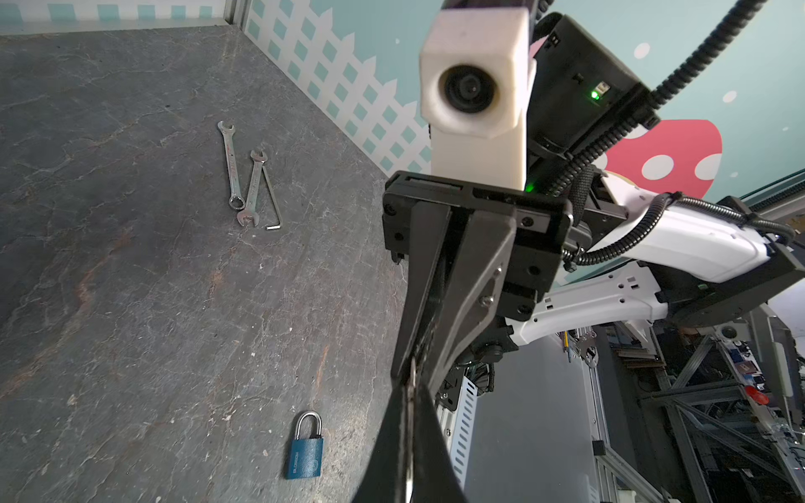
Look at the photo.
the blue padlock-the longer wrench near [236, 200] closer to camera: the blue padlock
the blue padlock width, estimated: 3.6 cm
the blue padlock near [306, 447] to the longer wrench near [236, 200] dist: 33.2 cm
